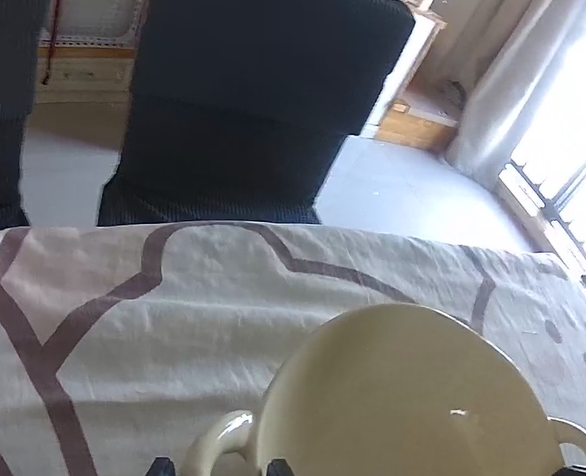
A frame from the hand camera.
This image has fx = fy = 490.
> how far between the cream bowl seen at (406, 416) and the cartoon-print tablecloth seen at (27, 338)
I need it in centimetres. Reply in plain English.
Somewhere around 17.1 centimeters.
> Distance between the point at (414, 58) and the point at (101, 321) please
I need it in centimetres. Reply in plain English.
Best guess: 218.9 centimeters.
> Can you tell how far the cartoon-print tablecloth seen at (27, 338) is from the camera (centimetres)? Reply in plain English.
Somewhere near 19.6 centimeters.
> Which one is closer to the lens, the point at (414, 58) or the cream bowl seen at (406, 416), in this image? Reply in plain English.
The cream bowl seen at (406, 416), it seems.
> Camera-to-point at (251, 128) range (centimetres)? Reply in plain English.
Around 77.9 centimeters.
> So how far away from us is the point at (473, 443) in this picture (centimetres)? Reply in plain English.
18.8 centimeters or so.
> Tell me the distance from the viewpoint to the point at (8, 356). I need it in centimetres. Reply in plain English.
Roughly 18.6 centimeters.
